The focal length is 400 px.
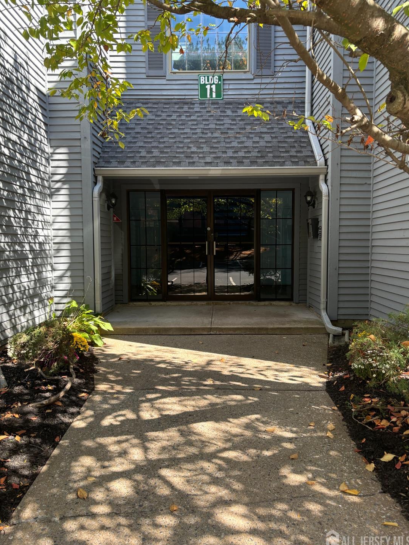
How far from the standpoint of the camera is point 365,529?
6.64 feet

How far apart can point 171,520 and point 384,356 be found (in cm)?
226

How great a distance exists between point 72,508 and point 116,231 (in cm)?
598

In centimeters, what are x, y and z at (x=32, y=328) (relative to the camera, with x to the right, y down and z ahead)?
(-210, 68, 495)

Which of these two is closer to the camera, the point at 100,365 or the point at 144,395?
the point at 144,395

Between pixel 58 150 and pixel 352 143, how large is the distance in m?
4.40

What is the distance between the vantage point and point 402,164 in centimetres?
278

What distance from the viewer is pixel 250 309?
7.17 m

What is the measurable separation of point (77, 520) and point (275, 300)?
20.2 ft

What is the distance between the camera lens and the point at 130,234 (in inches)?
311

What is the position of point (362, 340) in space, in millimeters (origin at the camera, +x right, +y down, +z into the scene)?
(1475, 638, 3745)

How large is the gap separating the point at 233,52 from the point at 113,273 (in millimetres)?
4685

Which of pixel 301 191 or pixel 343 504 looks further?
pixel 301 191

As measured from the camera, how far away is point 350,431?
3.04 metres

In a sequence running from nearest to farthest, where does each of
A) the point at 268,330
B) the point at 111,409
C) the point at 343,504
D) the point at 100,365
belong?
1. the point at 343,504
2. the point at 111,409
3. the point at 100,365
4. the point at 268,330

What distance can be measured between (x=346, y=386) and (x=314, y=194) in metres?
3.95

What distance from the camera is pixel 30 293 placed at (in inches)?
213

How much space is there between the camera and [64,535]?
2.02 metres

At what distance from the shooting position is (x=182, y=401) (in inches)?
143

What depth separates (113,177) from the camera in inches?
256

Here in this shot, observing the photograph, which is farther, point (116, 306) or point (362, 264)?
point (116, 306)

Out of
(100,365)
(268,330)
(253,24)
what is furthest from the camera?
(253,24)

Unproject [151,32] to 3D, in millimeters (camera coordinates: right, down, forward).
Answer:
(-980, -4473, 7509)
